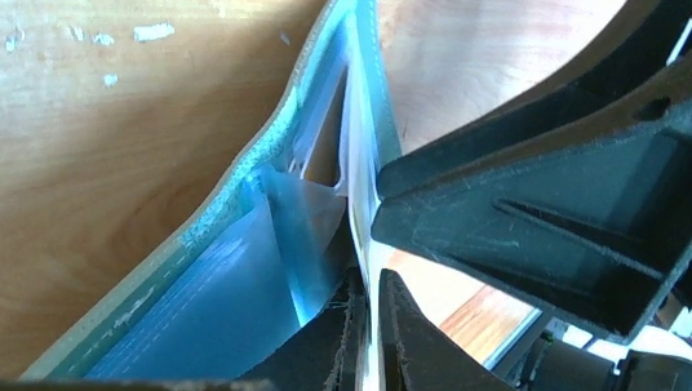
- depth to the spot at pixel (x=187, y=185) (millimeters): 132
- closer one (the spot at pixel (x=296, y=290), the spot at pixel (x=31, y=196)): spot at pixel (x=31, y=196)
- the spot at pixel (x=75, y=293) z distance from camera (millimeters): 117
